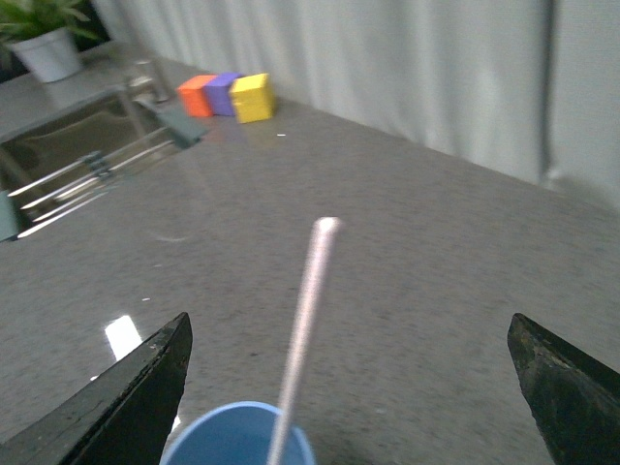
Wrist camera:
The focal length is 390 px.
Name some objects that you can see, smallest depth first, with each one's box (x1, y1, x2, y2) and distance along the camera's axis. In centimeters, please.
pale pink stick: [267, 218, 341, 465], 13.7 cm
yellow cube: [230, 74, 275, 123], 67.8 cm
purple cube: [203, 73, 243, 116], 71.7 cm
orange cube: [177, 75, 216, 117], 74.2 cm
potted green plant: [0, 0, 97, 82], 119.7 cm

